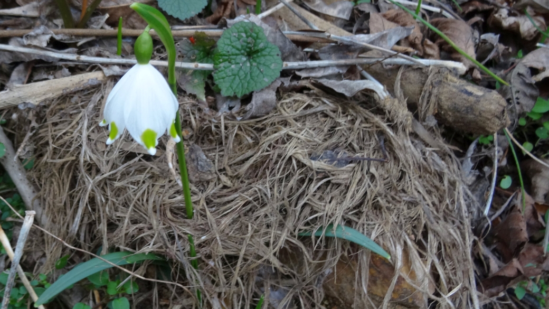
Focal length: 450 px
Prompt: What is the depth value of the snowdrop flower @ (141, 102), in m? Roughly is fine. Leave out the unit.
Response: 0.13

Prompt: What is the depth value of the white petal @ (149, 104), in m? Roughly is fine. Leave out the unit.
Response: 0.13

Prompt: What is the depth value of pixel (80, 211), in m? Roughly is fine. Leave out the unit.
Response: 0.19

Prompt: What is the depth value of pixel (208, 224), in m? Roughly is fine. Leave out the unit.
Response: 0.18

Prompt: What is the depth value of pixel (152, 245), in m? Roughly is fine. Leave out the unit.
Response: 0.17

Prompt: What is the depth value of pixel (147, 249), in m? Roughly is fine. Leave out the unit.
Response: 0.17

